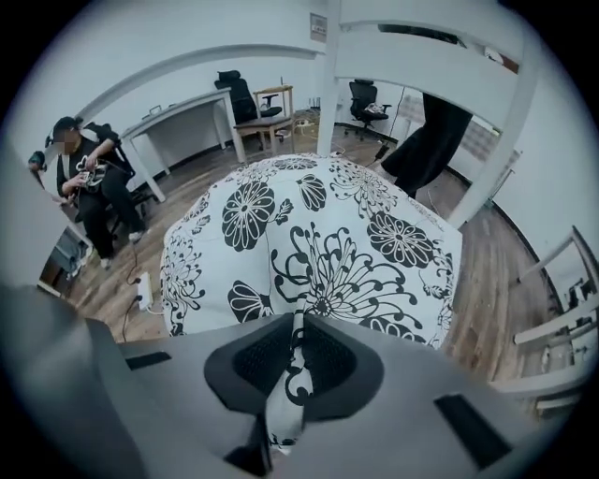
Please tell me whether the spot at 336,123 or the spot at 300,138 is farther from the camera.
spot at 336,123
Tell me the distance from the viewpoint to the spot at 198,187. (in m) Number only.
1.10
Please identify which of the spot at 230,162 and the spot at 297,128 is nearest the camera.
spot at 230,162
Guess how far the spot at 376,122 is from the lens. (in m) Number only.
2.00
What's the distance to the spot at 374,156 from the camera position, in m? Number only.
1.43
